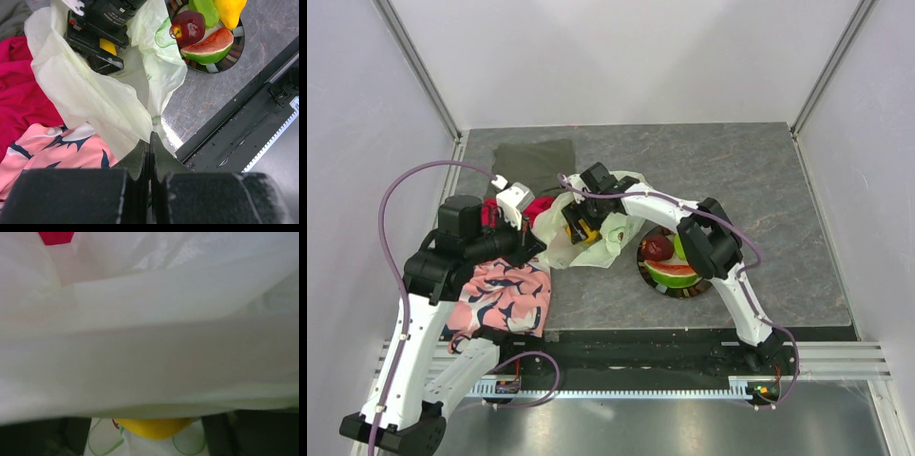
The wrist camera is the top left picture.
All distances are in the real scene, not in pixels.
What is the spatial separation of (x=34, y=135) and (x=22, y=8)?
10.15 inches

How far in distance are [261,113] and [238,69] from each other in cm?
13.3

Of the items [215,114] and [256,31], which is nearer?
[215,114]

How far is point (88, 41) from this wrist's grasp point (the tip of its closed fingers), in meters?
0.181

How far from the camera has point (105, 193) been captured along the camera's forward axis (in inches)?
1.24

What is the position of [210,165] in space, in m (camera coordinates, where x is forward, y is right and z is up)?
(0.431, 0.138, -0.126)

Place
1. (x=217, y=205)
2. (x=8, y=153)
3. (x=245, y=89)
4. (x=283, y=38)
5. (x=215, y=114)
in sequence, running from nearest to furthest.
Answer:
(x=217, y=205) < (x=8, y=153) < (x=215, y=114) < (x=245, y=89) < (x=283, y=38)

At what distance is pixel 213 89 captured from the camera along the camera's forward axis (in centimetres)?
46.1

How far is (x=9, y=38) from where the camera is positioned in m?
0.334

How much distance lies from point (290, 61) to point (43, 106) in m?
0.660

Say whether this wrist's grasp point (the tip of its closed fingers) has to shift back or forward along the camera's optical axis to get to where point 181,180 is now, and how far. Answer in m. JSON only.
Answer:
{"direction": "back", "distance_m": 0.116}

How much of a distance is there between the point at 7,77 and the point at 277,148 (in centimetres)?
63.4

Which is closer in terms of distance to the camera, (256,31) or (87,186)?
(87,186)

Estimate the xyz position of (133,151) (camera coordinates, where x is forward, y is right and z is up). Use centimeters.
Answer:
(10.1, -1.0, -2.2)

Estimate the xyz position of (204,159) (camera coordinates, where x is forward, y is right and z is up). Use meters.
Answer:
(0.431, 0.122, -0.109)

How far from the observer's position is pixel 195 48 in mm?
418

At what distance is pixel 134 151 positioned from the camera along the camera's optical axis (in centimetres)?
10.1

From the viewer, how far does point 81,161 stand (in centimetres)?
33.1

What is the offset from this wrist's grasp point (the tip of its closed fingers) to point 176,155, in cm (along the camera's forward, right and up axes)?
(27.1, 5.7, -7.9)

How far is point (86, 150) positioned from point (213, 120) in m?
0.303

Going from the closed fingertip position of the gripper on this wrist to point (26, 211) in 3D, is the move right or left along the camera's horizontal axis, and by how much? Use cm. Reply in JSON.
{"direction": "left", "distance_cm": 1.9}

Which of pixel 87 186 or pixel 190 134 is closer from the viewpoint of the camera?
pixel 87 186

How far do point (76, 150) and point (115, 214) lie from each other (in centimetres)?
33.6

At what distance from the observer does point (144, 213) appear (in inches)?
2.80

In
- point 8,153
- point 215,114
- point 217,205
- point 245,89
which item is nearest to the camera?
point 217,205

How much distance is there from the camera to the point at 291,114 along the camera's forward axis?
507 mm

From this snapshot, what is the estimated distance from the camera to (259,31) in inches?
20.46
